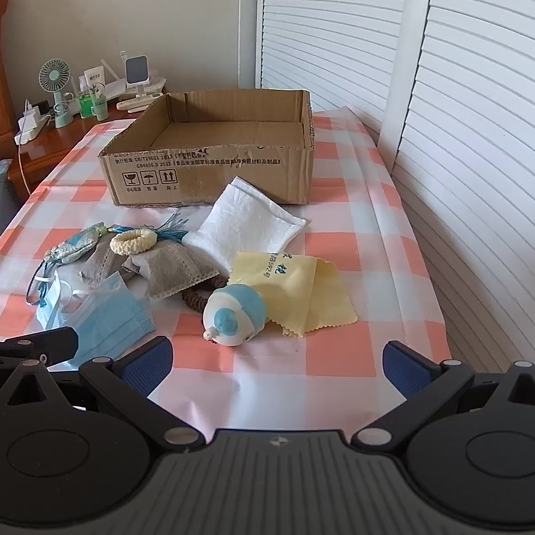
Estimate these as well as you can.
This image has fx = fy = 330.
If the yellow cloth at [303, 290] stays put, does the cardboard box at [251, 124] need a nudge closer to the camera or farther from the camera to meet it?
1: closer
2: farther
Answer: 1
As the frame is displayed, does the pink-and-white checked cloth at [325, 379] sit down or up from the cardboard box at [251, 124]?
1: up
2: down
Answer: 2
To get to the white cloth at [244, 221], which way along the depth axis does the cardboard box at [251, 124] move, closer to the camera or farther from it?
1: farther
2: closer
Answer: 2
Given that the yellow cloth at [303, 290] won't move, must the blue face mask at [110, 320] go left or right to reach it?
1: right
2: left
Answer: 1
Versus the blue face mask at [110, 320], is the cardboard box at [251, 124] further right or further left in the image?
1: left
2: right
Answer: 2
From the viewpoint of the camera, is the blue face mask at [110, 320] to the right or left of the pink-and-white checked cloth at [325, 379]?
1: left
2: right
Answer: 1
Quick check: is the round blue-and-white plush toy at [235, 310] more than 22 mm wide?
1: No
2: Yes
Answer: 2
So to get the cardboard box at [251, 124] to the pink-and-white checked cloth at [325, 379], are we moving it closer to the camera or farther from the camera?
1: farther
2: closer
Answer: 2
